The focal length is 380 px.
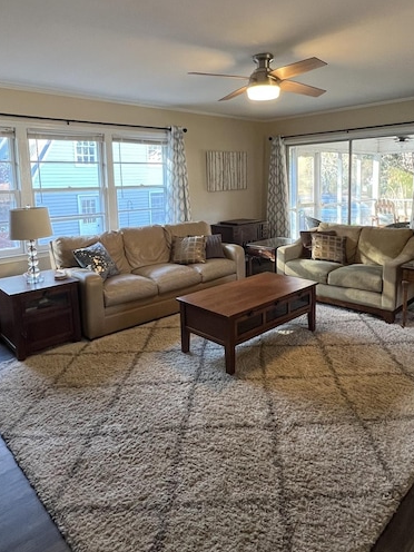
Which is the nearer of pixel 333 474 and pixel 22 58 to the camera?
pixel 333 474

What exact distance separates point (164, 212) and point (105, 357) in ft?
9.22

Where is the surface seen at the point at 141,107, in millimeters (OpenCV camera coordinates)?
(-874, -2308, 4962)

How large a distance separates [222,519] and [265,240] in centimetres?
458

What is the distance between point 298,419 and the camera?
250cm

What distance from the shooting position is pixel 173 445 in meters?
2.33

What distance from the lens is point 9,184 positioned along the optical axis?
4.25 meters

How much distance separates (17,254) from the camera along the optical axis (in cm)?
442

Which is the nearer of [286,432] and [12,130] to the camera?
[286,432]

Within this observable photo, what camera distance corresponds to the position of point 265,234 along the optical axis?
644 cm

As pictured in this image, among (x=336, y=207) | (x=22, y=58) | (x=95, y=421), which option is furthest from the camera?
(x=336, y=207)

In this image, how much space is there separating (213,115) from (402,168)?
9.60ft

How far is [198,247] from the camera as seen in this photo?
186 inches

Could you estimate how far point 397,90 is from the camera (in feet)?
14.1

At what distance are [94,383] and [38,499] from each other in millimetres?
992

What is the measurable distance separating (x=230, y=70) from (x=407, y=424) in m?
3.19

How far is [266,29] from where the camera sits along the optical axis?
7.97ft

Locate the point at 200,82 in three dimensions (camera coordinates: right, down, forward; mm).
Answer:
(-61, -2076, 3844)

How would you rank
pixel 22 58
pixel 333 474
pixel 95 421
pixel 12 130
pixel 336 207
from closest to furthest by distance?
pixel 333 474
pixel 95 421
pixel 22 58
pixel 12 130
pixel 336 207

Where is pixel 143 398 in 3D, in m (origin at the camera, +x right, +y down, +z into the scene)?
(-0.43, 0.81, 2.79)

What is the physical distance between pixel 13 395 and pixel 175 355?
120 centimetres

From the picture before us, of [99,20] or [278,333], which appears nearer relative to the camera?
[99,20]

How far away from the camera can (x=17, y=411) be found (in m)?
2.72
